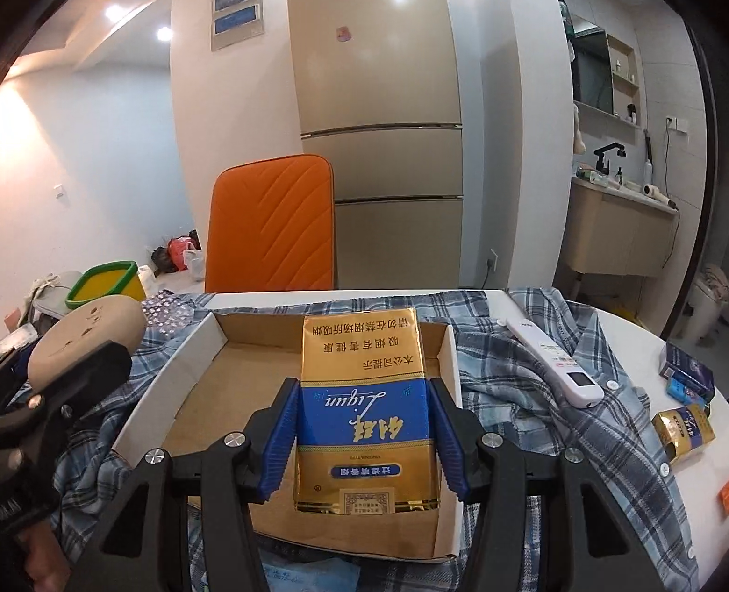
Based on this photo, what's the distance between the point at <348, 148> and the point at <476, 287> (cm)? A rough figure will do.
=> about 108 cm
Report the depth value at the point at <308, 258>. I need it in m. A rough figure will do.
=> about 0.52 m
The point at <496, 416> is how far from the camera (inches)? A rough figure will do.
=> about 7 in
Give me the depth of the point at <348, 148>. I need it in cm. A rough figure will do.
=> about 84 cm
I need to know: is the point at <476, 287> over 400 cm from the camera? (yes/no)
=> no
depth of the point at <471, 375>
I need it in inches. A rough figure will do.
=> about 9 in
